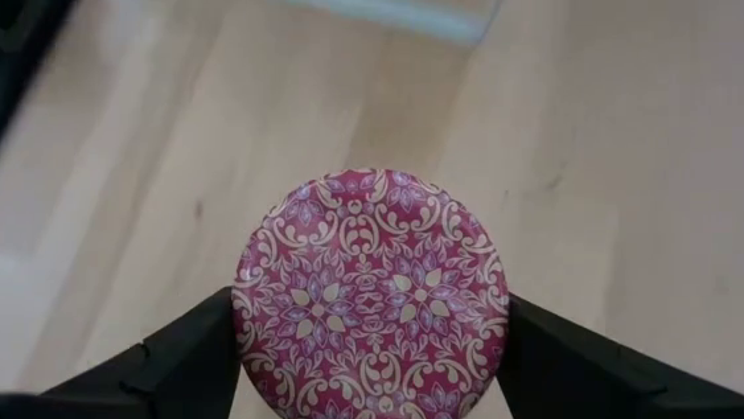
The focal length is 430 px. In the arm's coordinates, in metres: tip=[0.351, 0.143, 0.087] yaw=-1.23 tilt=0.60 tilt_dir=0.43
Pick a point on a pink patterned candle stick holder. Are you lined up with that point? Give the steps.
Pink patterned candle stick holder: pixel (370, 307)
Spot straight below the gripper: (370, 309)
Gap right in the picture ≈ 0.000 m
Gap up in the picture ≈ -0.001 m
Picture right, in the arm's axes = (cos(yaw), sin(yaw)) = (cos(-1.23), sin(-1.23)) = (0.334, -0.942)
Picture up, in the arm's axes = (-sin(yaw), cos(yaw)) = (0.942, 0.334)
Move = gap right · picture right + gap up · picture up = 0.000 · (0.334, -0.942) + (-0.001) · (0.942, 0.334) = (-0.001, 0.000) m
Goal = tip + move = (0.351, 0.143) + (-0.001, 0.000) = (0.350, 0.143) m
Distance to move = √((-0.001)² + 0.000²) = 0.001 m
Lined up (within 0.02 m)? 0.001 < 0.02, so yes
